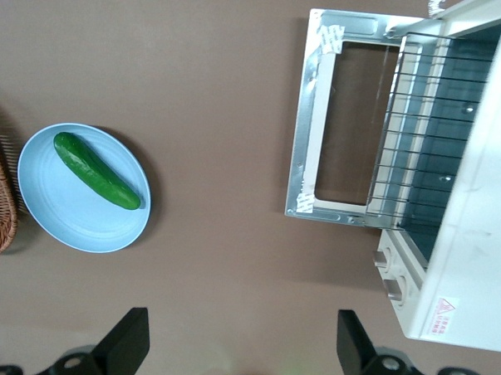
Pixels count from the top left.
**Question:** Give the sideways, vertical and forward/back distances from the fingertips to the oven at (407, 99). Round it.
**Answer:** Right: 8 inches, then up: 6 inches, then forward: 12 inches

